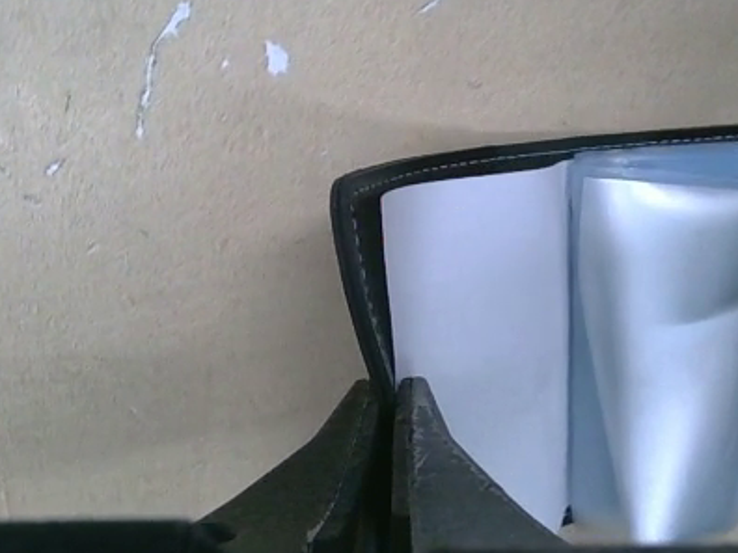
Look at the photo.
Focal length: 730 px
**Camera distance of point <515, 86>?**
About 6.6 in from the camera.

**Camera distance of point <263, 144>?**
About 6.5 in from the camera.

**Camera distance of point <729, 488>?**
About 7.0 in from the camera.

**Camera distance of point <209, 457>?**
About 7.1 in from the camera.

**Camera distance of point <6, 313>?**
About 6.6 in from the camera.

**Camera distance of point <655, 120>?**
About 6.9 in from the camera.

